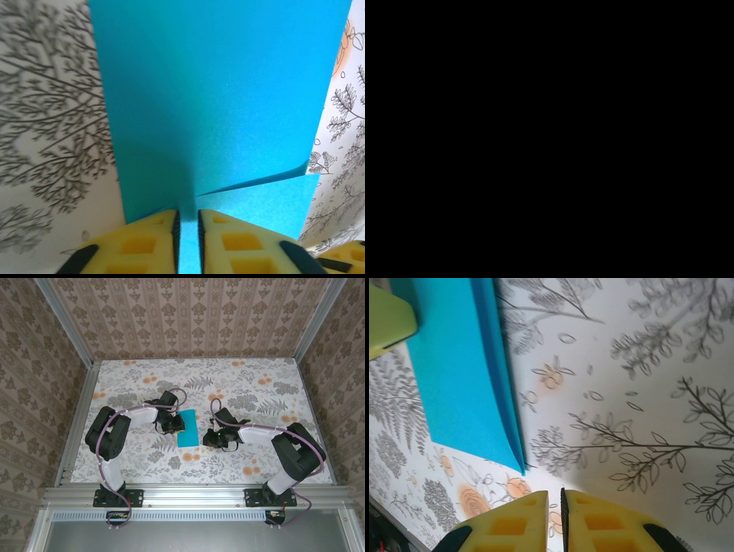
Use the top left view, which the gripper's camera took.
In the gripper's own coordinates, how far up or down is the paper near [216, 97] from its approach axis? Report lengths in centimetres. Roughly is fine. 5 centimetres up.
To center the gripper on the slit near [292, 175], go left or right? Right.
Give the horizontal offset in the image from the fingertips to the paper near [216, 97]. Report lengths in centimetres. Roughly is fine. 1 centimetre right.
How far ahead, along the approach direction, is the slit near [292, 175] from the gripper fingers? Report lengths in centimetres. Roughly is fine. 3 centimetres.
